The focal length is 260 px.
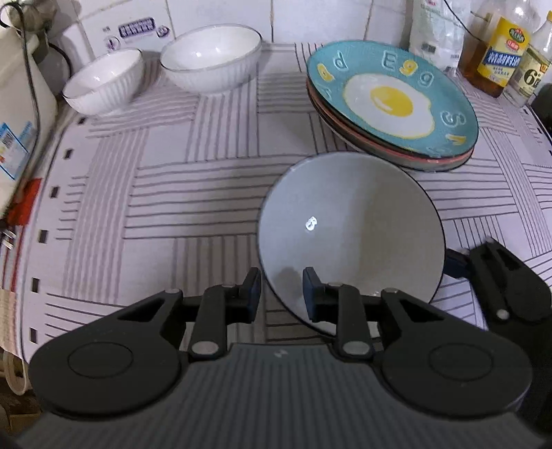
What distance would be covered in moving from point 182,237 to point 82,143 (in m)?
0.216

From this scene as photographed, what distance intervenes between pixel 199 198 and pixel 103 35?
13.68 inches

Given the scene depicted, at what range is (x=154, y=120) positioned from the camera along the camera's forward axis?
27.1 cm

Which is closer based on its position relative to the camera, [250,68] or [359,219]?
[359,219]

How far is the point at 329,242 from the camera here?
0.601ft

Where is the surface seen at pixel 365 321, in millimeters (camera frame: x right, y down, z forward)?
(27, 33, 71)

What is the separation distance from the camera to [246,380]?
0.163 feet

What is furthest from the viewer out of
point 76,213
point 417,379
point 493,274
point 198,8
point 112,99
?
point 198,8

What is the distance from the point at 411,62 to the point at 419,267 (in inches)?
11.15

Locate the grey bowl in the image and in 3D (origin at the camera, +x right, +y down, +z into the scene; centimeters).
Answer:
(352, 239), at (5.4, 1.8, 18.5)

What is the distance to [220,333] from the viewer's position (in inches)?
2.62

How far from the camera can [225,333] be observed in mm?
67

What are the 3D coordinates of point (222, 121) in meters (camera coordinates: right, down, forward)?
(-0.061, -0.102, 0.266)

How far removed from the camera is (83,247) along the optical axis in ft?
0.660

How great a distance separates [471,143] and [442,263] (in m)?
0.154

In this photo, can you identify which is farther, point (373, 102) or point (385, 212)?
point (373, 102)

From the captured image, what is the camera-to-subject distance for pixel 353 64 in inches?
10.82

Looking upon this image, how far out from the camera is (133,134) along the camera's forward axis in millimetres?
262
